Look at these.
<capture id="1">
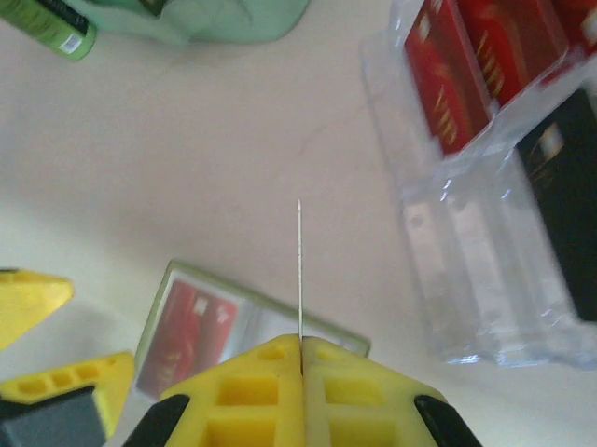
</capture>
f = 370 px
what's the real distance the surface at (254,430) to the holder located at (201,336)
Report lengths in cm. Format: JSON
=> {"answer_cm": 21.3}
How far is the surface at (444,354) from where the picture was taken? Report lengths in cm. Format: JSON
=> {"answer_cm": 21.3}
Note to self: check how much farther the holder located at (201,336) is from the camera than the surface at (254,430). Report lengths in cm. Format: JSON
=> {"answer_cm": 19.9}
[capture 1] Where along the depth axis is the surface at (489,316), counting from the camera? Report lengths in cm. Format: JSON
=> {"answer_cm": 20.8}
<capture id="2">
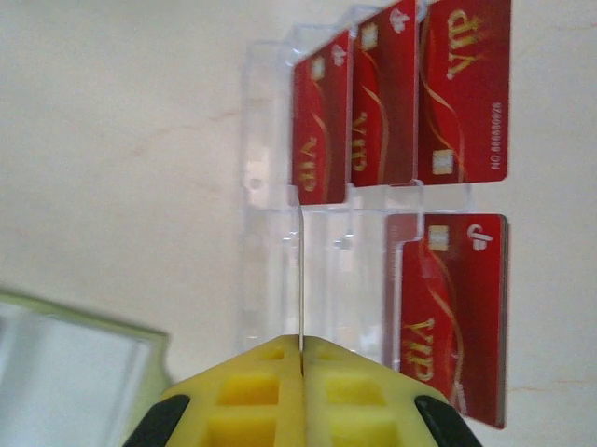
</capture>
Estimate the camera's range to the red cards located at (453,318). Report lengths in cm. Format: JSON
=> {"answer_cm": 15.9}
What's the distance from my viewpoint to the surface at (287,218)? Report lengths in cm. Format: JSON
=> {"answer_cm": 24.4}
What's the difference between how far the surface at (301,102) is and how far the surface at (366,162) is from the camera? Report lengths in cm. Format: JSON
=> {"answer_cm": 3.1}
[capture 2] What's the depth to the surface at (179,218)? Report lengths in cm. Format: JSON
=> {"answer_cm": 23.7}
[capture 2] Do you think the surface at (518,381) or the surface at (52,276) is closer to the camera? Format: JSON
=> {"answer": "surface at (52,276)"}
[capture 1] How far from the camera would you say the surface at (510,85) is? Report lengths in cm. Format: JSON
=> {"answer_cm": 16.3}
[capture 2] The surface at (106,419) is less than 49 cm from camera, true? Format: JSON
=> {"answer": true}
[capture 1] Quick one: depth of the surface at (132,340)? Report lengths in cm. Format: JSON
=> {"answer_cm": 29.5}
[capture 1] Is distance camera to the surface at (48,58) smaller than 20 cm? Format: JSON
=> {"answer": false}
